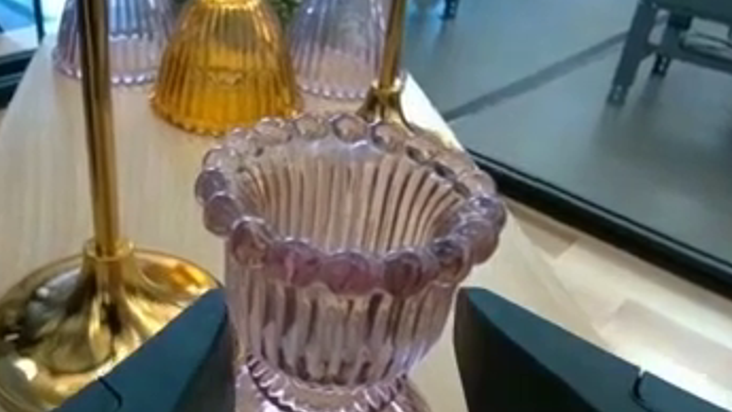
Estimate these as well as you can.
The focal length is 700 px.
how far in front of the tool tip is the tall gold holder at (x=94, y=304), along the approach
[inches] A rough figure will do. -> 2in
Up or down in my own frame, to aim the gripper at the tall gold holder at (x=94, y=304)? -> Down
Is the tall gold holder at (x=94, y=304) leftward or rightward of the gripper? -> Left
